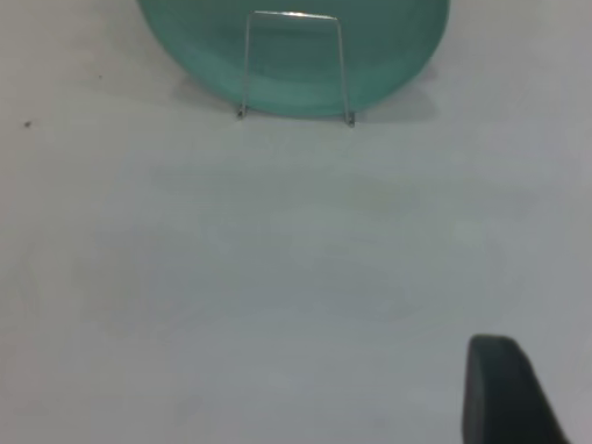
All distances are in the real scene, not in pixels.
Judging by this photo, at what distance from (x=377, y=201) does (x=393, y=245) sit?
1.45 inches

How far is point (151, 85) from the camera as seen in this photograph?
0.556m

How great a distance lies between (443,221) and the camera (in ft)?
1.614

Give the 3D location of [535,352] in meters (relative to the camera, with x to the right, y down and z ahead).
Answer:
(0.150, 0.082, 0.444)

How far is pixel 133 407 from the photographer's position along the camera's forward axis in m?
0.429

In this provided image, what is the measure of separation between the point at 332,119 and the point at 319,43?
0.057 meters

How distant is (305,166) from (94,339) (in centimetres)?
18.7

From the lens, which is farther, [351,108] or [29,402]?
[351,108]

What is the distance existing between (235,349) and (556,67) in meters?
0.340

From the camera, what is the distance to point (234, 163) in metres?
0.518

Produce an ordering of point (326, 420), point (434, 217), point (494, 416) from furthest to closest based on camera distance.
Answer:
point (434, 217) > point (326, 420) > point (494, 416)

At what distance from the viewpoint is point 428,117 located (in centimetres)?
53.9

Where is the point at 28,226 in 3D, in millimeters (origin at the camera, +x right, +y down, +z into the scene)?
(-183, 3, 492)

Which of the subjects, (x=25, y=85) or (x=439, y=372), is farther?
(x=25, y=85)

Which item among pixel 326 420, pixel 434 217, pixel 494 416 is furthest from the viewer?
pixel 434 217

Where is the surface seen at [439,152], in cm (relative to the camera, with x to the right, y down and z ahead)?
(10.6, -5.1, 52.2)

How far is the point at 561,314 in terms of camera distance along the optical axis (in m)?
0.457

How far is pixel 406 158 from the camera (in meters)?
0.519

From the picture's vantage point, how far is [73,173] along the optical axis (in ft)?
1.685

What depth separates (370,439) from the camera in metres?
0.418

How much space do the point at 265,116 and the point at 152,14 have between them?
0.109m

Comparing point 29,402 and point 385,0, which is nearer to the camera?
point 29,402

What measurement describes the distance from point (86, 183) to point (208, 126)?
0.098 m
